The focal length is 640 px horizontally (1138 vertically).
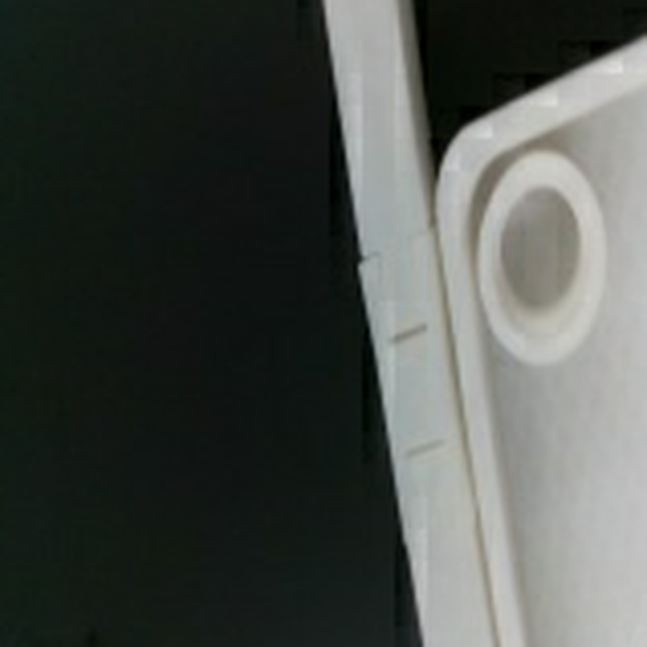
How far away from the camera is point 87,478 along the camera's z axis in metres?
0.262

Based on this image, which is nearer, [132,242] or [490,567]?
[490,567]

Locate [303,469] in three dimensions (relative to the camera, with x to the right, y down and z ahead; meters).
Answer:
(-0.007, 0.030, 0.234)

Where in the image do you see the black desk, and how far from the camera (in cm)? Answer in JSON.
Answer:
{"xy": [99, 319], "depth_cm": 25.3}

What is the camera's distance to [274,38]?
221 mm

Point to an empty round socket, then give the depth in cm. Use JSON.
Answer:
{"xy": [535, 250], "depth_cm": 19.9}

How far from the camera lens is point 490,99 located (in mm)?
203

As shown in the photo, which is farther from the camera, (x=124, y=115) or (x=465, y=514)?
(x=124, y=115)

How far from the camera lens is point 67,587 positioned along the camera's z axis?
0.890 ft

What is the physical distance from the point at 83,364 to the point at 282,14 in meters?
0.113

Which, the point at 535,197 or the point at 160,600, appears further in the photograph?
the point at 160,600

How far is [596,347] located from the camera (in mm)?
198

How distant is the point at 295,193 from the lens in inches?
8.84

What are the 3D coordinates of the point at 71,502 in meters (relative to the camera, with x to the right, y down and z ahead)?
(-0.104, 0.042, 0.266)

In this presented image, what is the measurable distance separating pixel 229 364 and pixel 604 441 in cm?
12.9

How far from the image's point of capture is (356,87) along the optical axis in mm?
187

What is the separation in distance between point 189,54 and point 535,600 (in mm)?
159

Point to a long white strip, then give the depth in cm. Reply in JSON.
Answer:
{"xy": [392, 319], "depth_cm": 19.0}

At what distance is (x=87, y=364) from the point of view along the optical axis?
25.7 centimetres

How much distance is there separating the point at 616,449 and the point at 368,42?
104 millimetres
